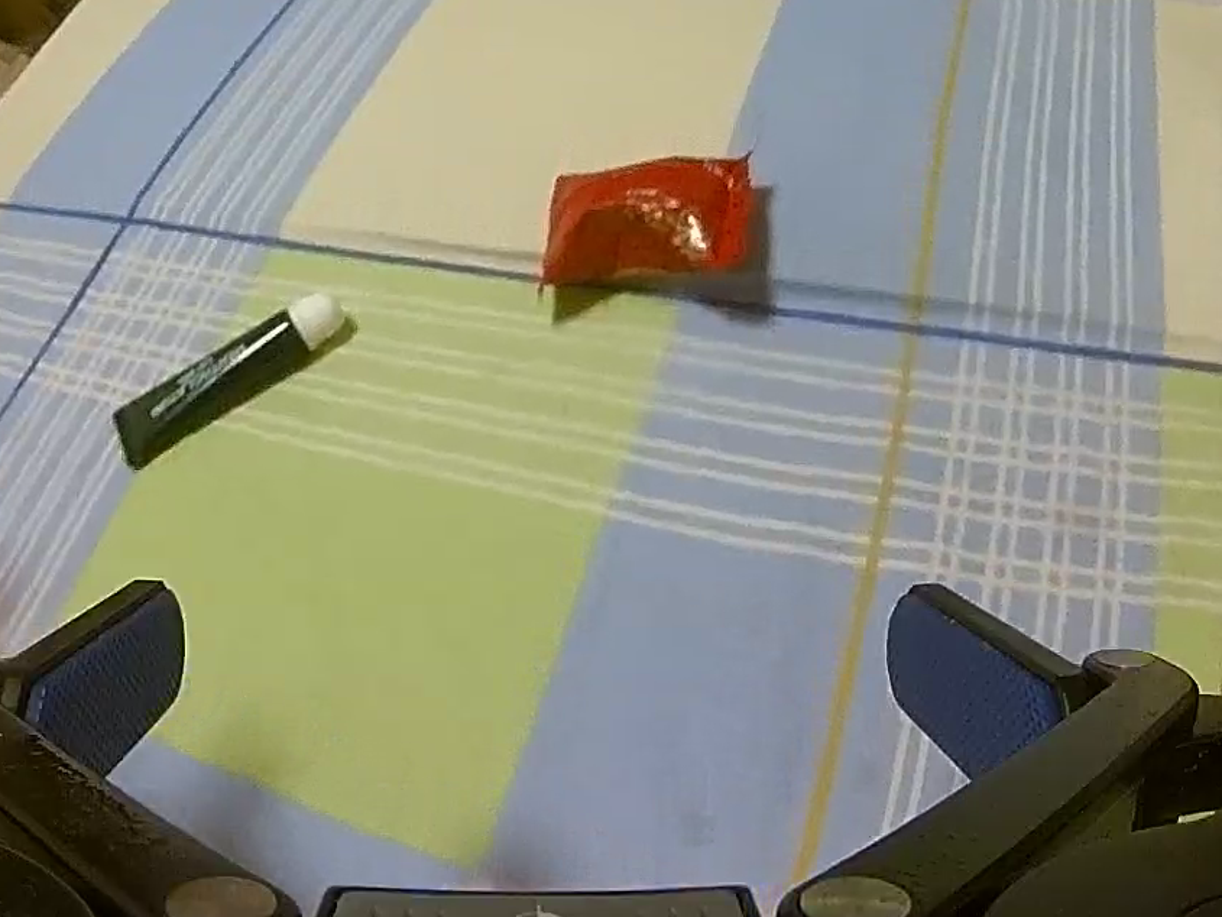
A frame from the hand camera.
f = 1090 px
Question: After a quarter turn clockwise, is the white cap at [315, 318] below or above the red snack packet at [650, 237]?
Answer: above

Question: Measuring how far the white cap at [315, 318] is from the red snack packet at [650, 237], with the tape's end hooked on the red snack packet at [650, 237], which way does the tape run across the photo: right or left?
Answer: left

